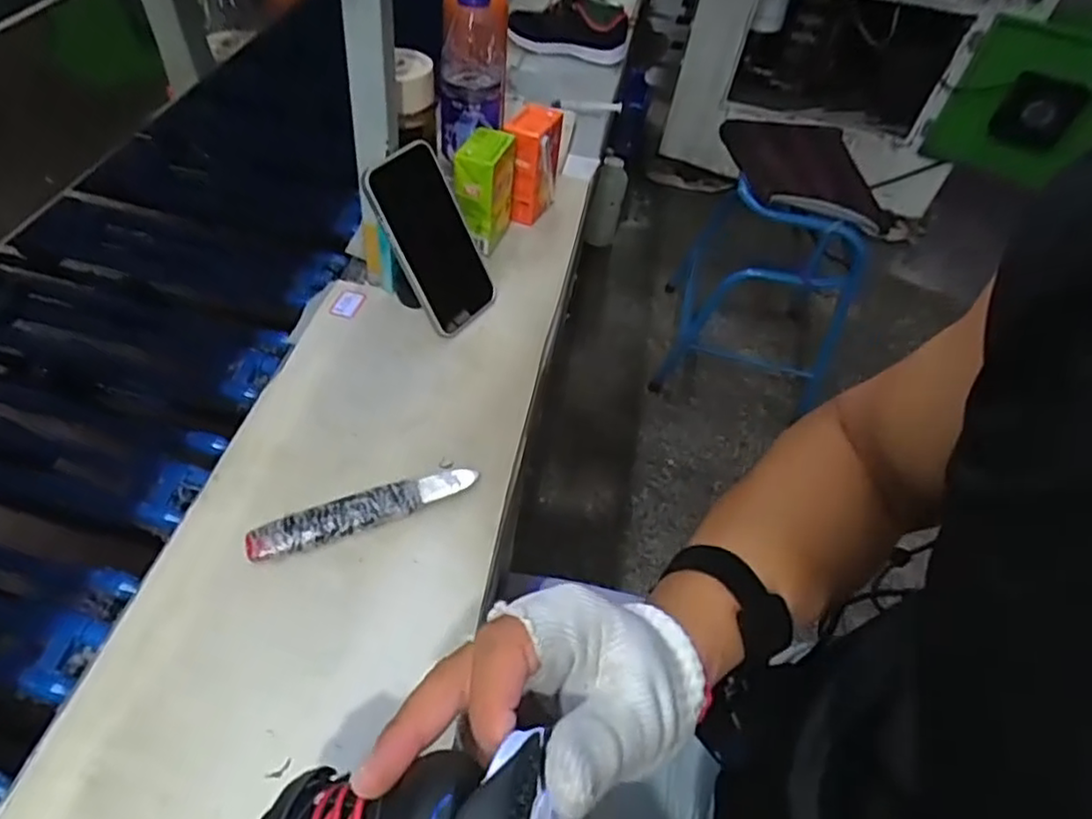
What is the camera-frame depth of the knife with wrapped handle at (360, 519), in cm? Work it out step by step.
Opposite edges: (245, 550), (478, 474)
Physical size parallel to the image plane ≈ 17.7 cm
Apparent size = √((478 - 245)² + (550 - 474)²) = 245 px
Focal length ≈ 670 px
Depth = focal length · physical size / apparent size = 670 · 17.7 / 245 = 48.4 cm
